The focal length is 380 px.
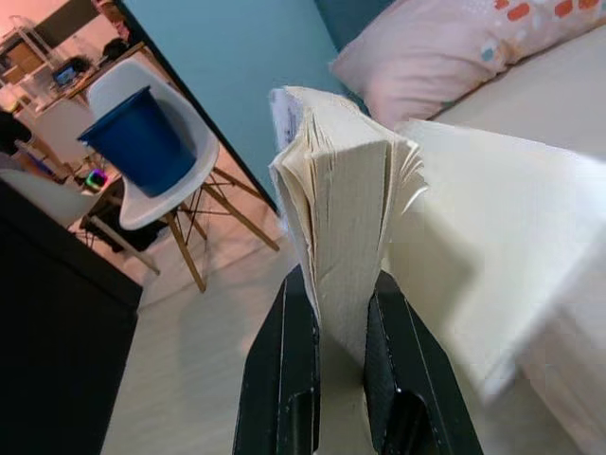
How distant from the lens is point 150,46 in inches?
40.10

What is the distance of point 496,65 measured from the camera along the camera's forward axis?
749mm

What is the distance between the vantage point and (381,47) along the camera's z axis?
0.857 meters

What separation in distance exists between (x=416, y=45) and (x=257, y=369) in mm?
857

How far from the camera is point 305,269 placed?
3.00 inches

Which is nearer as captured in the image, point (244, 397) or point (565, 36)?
point (244, 397)

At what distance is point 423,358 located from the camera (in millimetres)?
70

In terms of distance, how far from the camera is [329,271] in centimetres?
7.6

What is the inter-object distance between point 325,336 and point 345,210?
0.087ft

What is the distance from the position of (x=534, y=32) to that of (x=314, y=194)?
0.854 meters

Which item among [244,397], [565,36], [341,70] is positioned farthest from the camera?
[341,70]

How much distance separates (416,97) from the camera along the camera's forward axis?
0.781m

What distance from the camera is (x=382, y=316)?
0.076 metres

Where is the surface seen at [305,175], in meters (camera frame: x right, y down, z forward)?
(0.000, -0.009, 0.072)

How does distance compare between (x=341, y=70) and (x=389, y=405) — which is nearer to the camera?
(x=389, y=405)

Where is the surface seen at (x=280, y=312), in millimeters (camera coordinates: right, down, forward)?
(-4, 18, 76)

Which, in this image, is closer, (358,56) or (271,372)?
(271,372)

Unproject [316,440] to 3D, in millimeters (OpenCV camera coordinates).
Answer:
(2, 39, 68)

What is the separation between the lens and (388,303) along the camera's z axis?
7.9 cm

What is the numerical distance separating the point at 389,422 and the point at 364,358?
1.5 cm

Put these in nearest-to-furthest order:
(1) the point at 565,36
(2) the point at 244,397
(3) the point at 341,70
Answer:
(2) the point at 244,397 < (1) the point at 565,36 < (3) the point at 341,70
